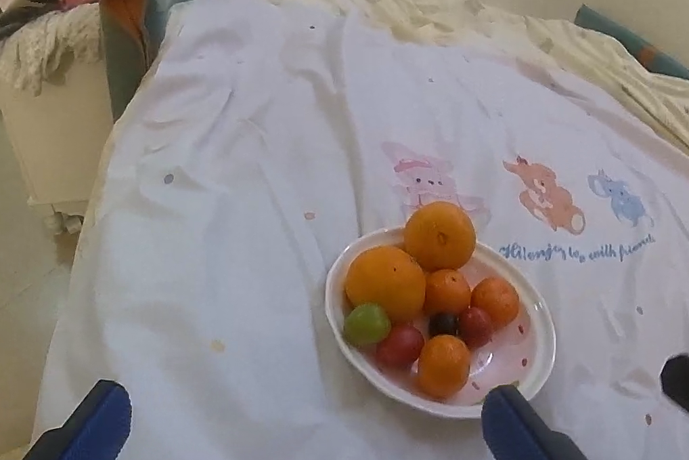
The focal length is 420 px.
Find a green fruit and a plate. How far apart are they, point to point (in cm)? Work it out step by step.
Green fruit: pixel (368, 325), depth ≈ 28.4 cm
Plate: pixel (518, 356), depth ≈ 31.0 cm
Gap across the image ≈ 13.8 cm
Depth gap = 31.0 − 28.4 = 2.6 cm
Total distance = √(gap across the image² + depth gap²) = √(13.8² + 2.6²) = 14.0 cm
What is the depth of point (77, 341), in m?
0.289
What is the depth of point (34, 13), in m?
0.570
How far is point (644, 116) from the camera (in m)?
0.714
